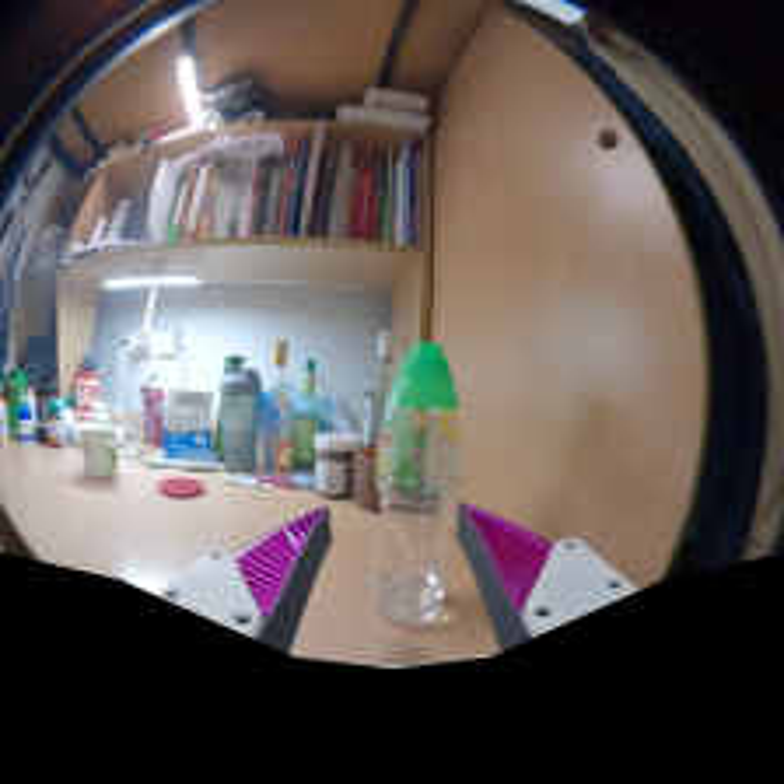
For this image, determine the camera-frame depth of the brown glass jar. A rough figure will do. Roughly 51cm.
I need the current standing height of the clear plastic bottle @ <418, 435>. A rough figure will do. Roughly 22cm.
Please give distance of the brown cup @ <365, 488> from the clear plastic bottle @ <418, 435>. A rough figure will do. Roughly 30cm.
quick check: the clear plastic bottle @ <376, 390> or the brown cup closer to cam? The brown cup.
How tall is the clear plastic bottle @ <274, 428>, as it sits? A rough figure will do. Roughly 25cm.
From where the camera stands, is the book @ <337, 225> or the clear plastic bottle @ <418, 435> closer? The clear plastic bottle.
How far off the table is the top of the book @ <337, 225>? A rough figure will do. Roughly 72cm.
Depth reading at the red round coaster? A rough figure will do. Roughly 39cm.
